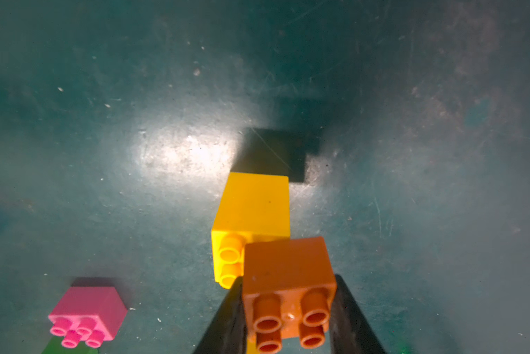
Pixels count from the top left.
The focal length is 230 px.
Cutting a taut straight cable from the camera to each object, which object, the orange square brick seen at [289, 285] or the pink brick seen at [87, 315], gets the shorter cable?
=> the orange square brick
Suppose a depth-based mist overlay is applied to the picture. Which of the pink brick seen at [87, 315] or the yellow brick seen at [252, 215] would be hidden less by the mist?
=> the yellow brick
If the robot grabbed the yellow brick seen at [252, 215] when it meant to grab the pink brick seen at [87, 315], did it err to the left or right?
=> right
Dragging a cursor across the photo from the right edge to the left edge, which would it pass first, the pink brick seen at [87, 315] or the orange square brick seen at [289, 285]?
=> the orange square brick
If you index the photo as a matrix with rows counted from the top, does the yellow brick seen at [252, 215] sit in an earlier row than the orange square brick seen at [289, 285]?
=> yes
